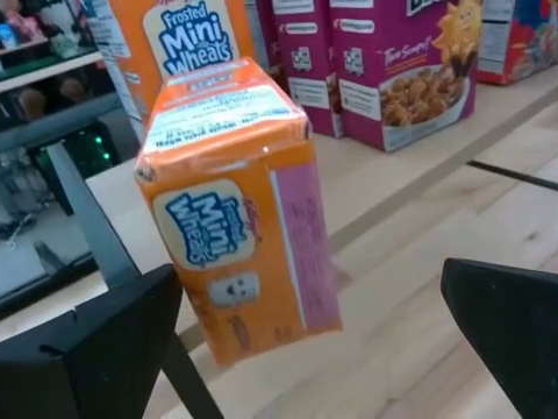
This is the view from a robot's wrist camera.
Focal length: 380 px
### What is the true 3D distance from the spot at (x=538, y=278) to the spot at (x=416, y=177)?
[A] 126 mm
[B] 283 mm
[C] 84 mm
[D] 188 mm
[A]

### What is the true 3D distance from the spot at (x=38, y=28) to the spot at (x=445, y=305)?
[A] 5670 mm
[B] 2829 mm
[B]

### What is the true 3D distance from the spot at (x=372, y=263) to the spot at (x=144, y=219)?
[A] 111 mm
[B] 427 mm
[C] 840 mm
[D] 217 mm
[D]

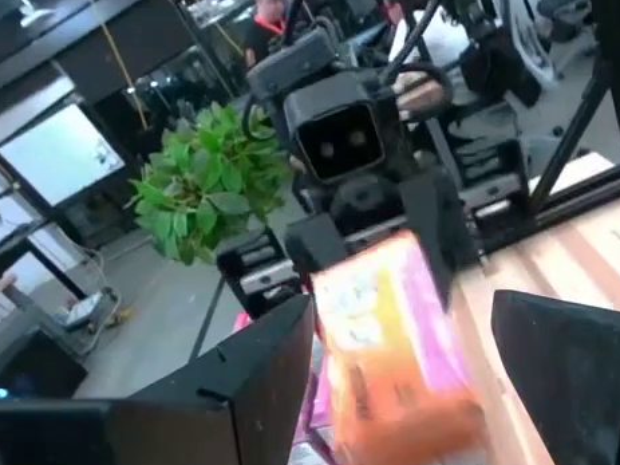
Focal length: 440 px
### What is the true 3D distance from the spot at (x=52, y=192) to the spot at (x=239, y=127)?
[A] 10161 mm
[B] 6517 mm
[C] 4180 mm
[C]

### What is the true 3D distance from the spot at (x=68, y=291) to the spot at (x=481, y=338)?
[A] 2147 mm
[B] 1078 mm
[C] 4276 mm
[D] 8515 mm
[C]

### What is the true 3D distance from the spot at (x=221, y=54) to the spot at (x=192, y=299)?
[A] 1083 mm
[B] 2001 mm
[B]

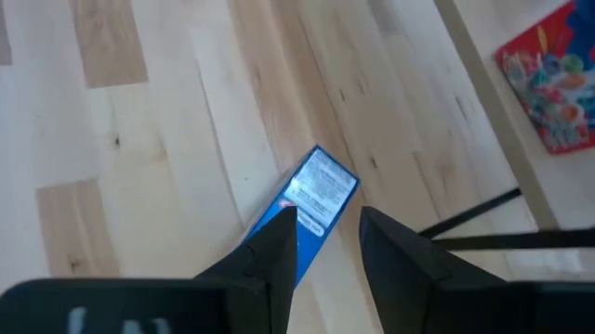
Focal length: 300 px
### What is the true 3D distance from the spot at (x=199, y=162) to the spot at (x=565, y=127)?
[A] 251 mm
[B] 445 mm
[A]

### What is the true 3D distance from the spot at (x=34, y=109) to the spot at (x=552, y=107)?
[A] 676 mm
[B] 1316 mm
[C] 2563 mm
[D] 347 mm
[D]

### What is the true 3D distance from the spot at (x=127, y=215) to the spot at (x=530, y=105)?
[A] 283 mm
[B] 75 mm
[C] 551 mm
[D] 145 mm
[A]

